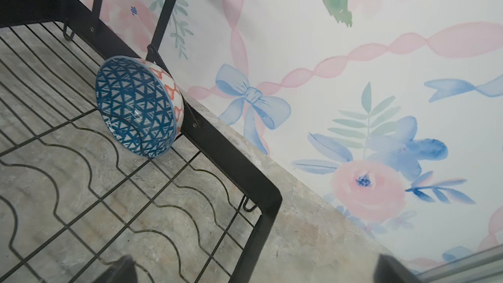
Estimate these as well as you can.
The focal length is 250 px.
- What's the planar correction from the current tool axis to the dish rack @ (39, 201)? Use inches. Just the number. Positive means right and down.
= (-8, 3)
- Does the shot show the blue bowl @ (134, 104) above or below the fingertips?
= above
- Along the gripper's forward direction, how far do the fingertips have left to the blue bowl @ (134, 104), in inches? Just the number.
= 10
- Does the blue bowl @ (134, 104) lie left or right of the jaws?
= left
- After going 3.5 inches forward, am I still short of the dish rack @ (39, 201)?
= yes
